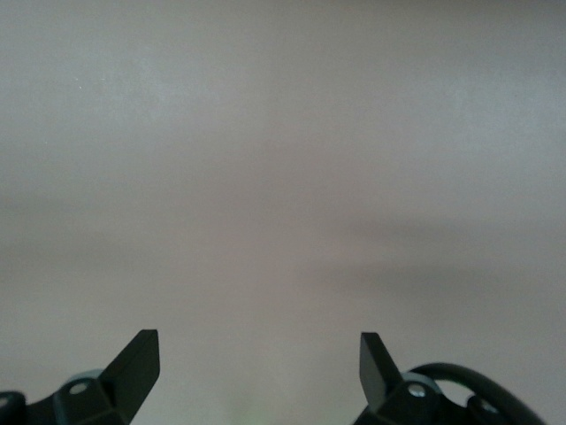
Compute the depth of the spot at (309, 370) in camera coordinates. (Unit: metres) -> 0.626 m
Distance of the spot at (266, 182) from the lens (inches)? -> 21.8 in
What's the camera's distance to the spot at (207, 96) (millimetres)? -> 526 mm
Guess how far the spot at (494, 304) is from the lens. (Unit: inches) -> 23.2 in
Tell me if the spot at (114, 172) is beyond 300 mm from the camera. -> yes
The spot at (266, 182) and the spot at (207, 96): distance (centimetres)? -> 16.2 cm
